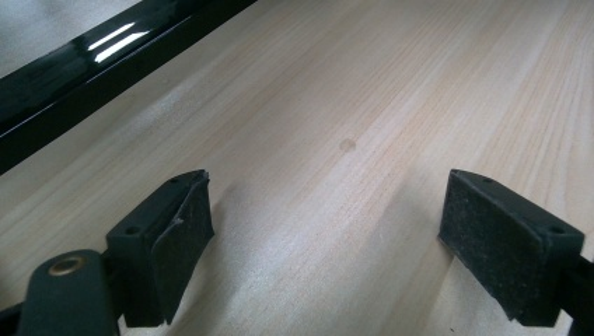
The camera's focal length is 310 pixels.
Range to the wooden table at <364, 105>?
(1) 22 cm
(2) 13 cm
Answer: 2
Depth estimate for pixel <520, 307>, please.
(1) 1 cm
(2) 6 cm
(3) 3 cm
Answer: 2
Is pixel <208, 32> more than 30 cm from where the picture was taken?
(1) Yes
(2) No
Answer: 2
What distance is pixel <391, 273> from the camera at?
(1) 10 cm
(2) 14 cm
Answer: 1
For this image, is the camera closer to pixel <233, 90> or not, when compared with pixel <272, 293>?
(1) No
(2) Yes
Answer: 1
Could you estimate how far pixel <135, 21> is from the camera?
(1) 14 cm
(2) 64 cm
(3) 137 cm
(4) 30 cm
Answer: 1
